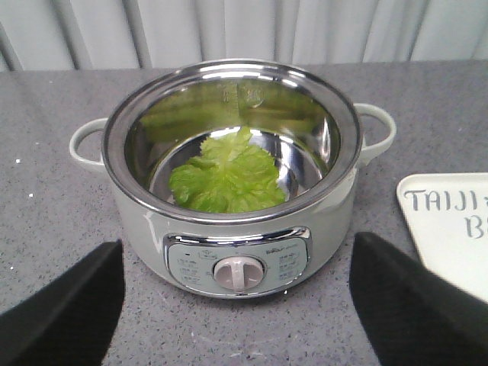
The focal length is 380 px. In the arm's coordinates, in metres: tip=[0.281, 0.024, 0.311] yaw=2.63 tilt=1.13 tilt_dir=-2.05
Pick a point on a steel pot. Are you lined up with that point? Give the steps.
Steel pot: pixel (237, 263)
Going straight down, the gripper lands: below the picture
Gap right in the picture ≈ -0.004 m
Gap up in the picture ≈ 0.079 m
Picture right, in the arm's axes = (cos(yaw), sin(yaw)) = (cos(2.63), sin(2.63)) = (-0.872, 0.490)
Picture up, in the arm's axes = (-sin(yaw), cos(yaw)) = (-0.490, -0.872)
Move = gap right × picture right + gap up × picture up = -0.004 × (-0.872, 0.490) + 0.079 × (-0.490, -0.872) = (-0.035, -0.071) m
Target = tip + move = (0.281, 0.024) + (-0.035, -0.071) = (0.246, -0.047) m
Distance to move = √((-0.035)² + (-0.071)²) = 0.079 m
Lined up (within 0.02 m)? 0.079 ≥ 0.02, so no
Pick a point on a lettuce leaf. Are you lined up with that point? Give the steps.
Lettuce leaf: pixel (229, 178)
Going straight down, the gripper lands: below the picture
Gap right in the picture ≈ -0.011 m
Gap up in the picture ≈ 0.198 m
Picture right, in the arm's axes = (cos(yaw), sin(yaw)) = (cos(2.63), sin(2.63)) = (-0.872, 0.490)
Picture up, in the arm's axes = (-sin(yaw), cos(yaw)) = (-0.490, -0.872)
Move = gap right × picture right + gap up × picture up = -0.011 × (-0.872, 0.490) + 0.198 × (-0.490, -0.872) = (-0.087, -0.178) m
Target = tip + move = (0.281, 0.024) + (-0.087, -0.178) = (0.194, -0.154) m
Distance to move = √((-0.087)² + (-0.178)²) = 0.198 m
Lined up (within 0.02 m)? 0.198 ≥ 0.02, so no
